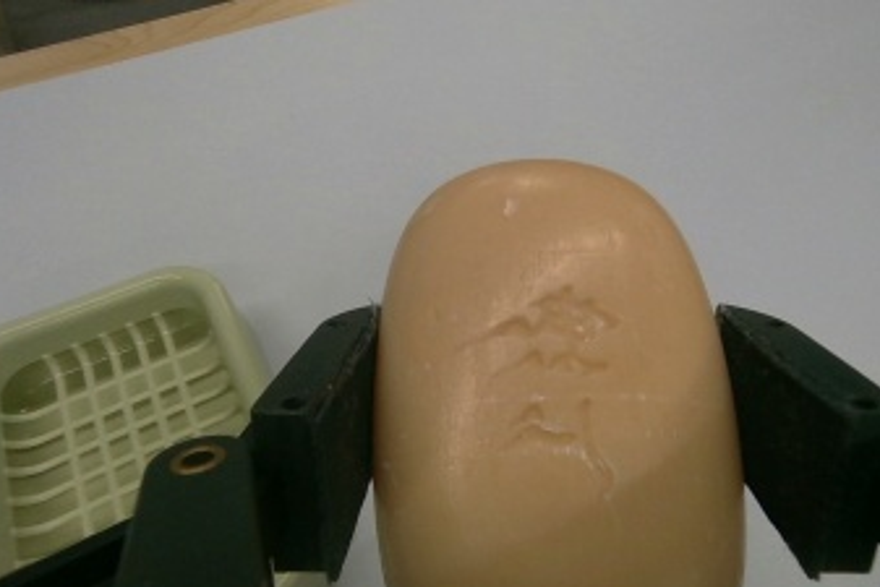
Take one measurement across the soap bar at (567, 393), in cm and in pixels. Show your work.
Actual size ≈ 5.3 cm
Edges: (377, 393), (729, 393)
Size in pixels = 729 - 377 = 352 px
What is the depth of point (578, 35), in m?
0.348
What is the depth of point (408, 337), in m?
0.084
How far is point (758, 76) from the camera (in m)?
0.331
